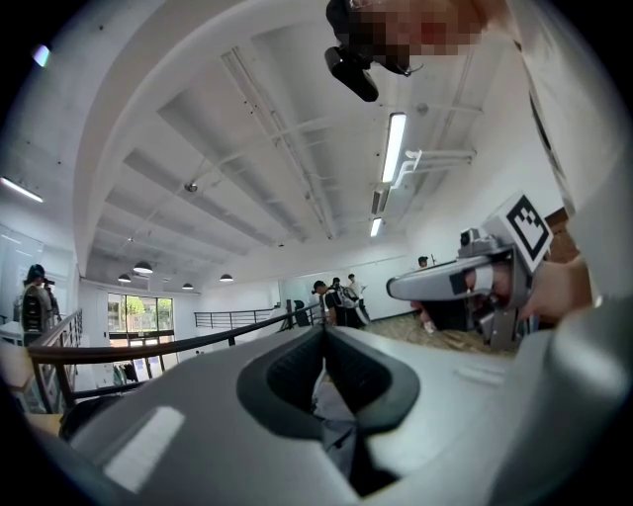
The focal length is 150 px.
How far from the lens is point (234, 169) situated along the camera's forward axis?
2359 mm

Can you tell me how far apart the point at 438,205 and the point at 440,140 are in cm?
150.5

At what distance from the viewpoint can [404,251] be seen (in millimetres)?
5065

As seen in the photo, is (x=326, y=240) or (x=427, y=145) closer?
(x=427, y=145)

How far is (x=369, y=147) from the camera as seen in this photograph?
2.158 metres

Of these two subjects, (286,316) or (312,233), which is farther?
(312,233)

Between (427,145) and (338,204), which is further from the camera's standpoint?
(338,204)

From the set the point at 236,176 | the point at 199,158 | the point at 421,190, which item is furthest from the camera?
the point at 421,190

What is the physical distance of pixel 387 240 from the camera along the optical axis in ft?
17.309

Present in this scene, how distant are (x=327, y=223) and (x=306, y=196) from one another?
1.435 metres

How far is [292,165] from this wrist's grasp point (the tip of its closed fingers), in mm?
2661

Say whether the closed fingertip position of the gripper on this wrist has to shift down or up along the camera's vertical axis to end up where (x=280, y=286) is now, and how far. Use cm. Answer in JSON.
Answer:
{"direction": "down", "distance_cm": 129.3}

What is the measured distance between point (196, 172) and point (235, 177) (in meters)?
0.789

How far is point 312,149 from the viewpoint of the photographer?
2.166 meters

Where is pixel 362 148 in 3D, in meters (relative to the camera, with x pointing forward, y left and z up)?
(2.185, -0.725, 1.756)

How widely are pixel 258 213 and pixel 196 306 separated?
6.160 metres

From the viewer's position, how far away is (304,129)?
179.2 cm

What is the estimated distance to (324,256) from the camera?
5.564 metres

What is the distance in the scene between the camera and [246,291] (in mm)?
5817

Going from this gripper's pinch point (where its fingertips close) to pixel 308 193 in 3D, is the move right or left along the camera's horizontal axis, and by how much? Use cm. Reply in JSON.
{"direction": "left", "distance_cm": 25.2}

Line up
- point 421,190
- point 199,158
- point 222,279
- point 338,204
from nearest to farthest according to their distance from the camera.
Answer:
1. point 199,158
2. point 421,190
3. point 338,204
4. point 222,279

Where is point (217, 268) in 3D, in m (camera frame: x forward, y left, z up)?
(6.166, 4.788, -0.761)

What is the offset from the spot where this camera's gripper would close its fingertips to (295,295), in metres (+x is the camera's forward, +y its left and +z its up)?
(5.441, 0.942, -1.635)

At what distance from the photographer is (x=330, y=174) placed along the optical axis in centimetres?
276.6

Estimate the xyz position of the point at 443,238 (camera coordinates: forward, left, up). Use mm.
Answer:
(2900, -2894, 314)

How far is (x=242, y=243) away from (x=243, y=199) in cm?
281.1

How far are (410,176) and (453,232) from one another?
1605 mm
